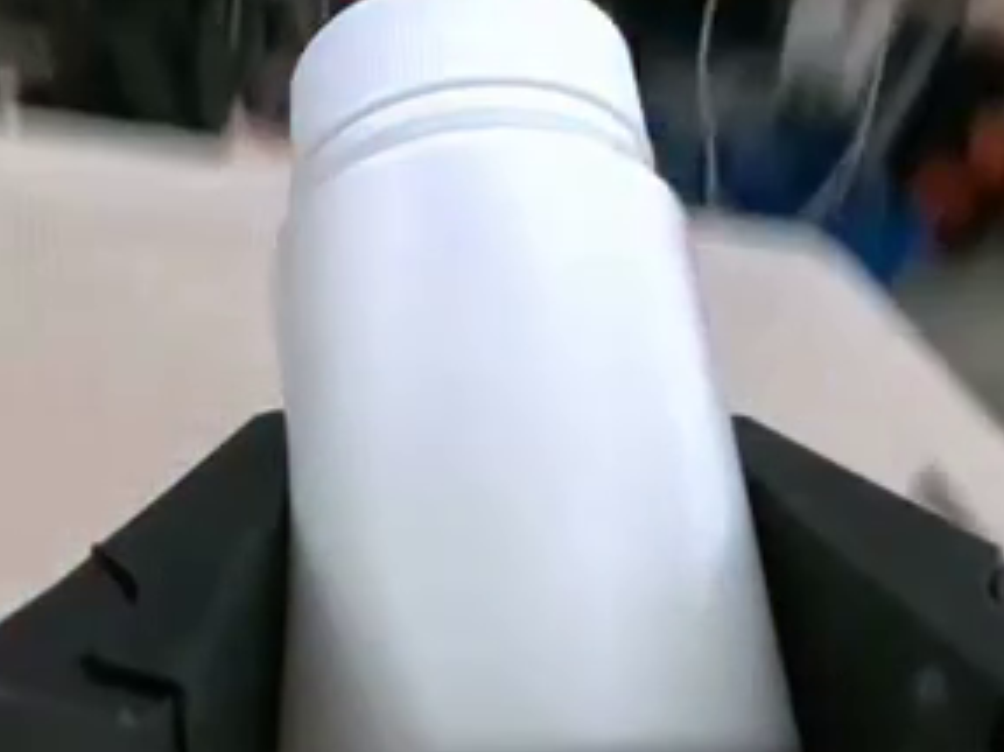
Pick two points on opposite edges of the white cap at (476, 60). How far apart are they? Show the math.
True size ≈ 3.2 cm
Edge pixels: (297, 64), (626, 57)
Size in the image = sqrt((626 - 297)^2 + (64 - 57)^2) = 329 px
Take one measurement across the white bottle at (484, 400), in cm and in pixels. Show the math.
True size ≈ 3.5 cm
Edge pixels: (289, 409), (716, 391)
Size in the image = sqrt((716 - 289)^2 + (409 - 391)^2) = 427 px
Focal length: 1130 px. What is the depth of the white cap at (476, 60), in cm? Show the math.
Depth = focal length * true size / size in the image = 1130 * 3.2 / 329 = 11.0 cm
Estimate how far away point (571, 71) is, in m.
0.103
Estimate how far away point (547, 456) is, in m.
0.083
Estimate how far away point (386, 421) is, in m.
0.086
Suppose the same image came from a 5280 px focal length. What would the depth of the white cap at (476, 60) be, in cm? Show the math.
Depth = focal length * true size / size in the image = 5280 * 3.2 / 329 = 51.4 cm
